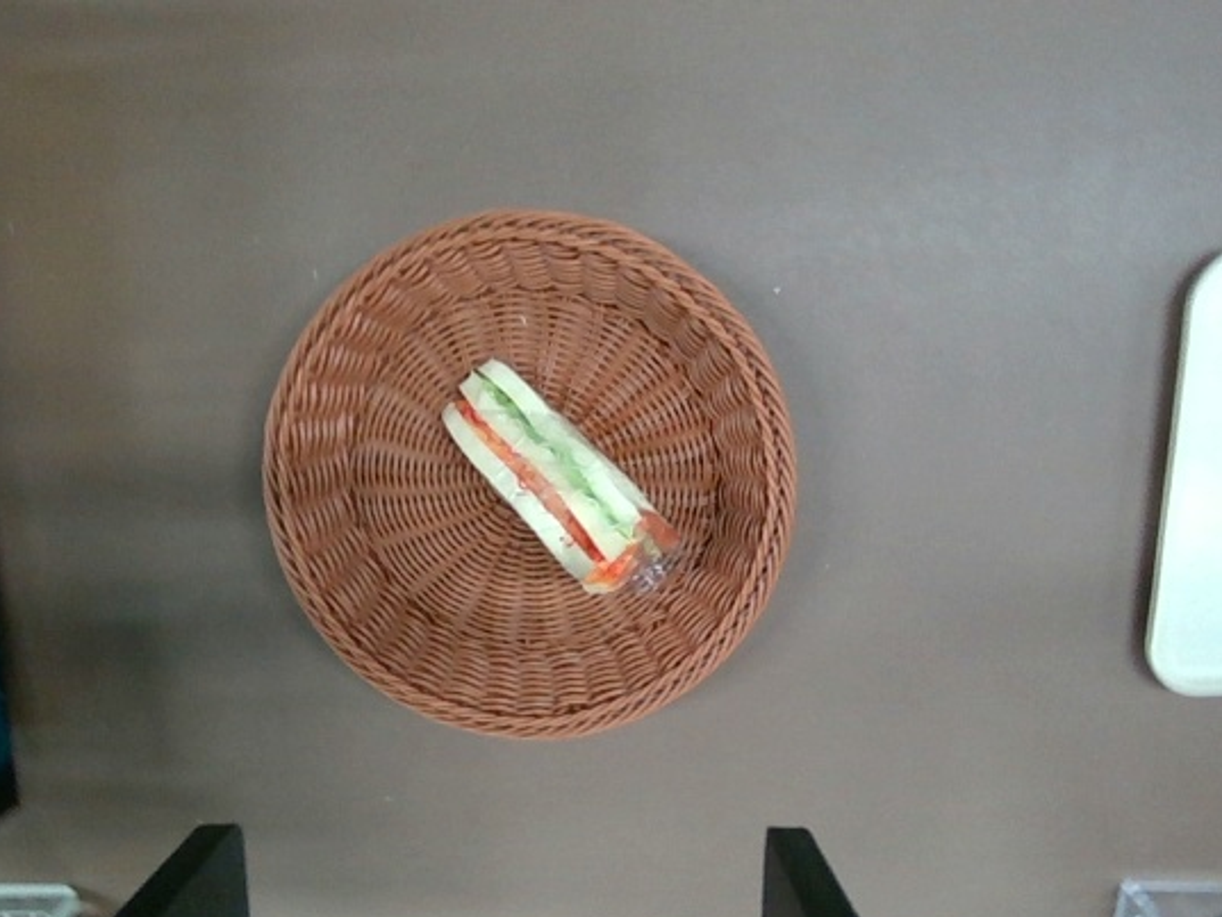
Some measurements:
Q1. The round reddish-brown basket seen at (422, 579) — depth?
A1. 0.546 m

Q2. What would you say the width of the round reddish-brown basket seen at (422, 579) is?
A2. 0.291 m

